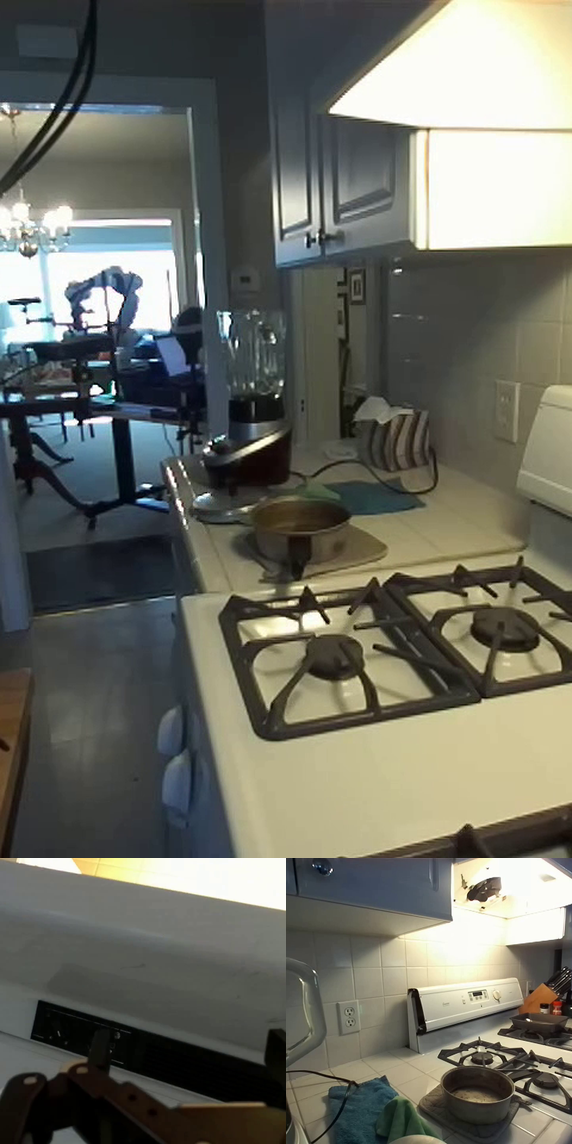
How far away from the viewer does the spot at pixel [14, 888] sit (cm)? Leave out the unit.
21.9
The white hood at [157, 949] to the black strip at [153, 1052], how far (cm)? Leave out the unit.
15.7
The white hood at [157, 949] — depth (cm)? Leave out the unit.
20.2
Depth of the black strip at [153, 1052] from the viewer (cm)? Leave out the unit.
32.8
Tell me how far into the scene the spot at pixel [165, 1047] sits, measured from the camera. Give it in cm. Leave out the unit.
32.6
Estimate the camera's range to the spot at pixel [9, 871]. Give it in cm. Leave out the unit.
22.1
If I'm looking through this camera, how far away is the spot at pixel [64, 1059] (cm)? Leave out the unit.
35.8
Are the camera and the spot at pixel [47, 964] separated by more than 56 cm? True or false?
False.
